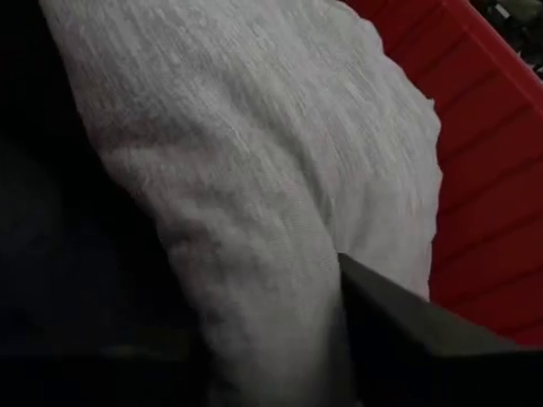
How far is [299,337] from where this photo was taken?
0.076 metres

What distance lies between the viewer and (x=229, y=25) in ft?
0.274

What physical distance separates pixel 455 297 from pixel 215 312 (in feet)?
0.870

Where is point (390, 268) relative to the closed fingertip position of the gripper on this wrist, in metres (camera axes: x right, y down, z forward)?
(0.036, 0.002, 0.011)

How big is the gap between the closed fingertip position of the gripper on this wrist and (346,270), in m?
0.023

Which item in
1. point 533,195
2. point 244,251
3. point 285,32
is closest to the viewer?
point 244,251

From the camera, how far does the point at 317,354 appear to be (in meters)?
0.078

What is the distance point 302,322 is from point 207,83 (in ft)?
0.176

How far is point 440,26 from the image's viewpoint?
27.6 cm

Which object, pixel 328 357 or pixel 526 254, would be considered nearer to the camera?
pixel 328 357

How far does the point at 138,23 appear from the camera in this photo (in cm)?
7.2

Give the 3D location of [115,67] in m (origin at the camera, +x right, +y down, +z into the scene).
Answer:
(-0.032, -0.028, 0.072)

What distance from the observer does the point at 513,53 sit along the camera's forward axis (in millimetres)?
256

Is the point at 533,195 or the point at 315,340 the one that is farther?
the point at 533,195

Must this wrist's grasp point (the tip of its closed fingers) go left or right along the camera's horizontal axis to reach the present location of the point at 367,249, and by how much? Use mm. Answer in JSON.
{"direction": "right", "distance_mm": 26}

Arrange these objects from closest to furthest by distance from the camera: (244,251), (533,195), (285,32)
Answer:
1. (244,251)
2. (285,32)
3. (533,195)

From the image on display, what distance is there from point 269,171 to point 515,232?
250mm

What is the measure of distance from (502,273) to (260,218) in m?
0.256

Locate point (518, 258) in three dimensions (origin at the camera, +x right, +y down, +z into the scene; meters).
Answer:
(0.168, 0.038, 0.260)

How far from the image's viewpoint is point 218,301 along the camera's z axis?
7.2 centimetres

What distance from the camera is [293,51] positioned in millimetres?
101

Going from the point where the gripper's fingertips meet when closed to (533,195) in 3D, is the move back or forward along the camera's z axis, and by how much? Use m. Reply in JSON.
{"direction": "forward", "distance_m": 0.143}

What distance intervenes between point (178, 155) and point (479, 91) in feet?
0.857

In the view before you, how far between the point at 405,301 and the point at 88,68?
81 millimetres

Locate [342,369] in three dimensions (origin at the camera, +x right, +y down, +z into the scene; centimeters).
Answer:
(1.6, 3.8, 8.4)

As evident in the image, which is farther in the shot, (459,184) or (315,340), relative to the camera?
(459,184)

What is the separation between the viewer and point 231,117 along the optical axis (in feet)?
0.249
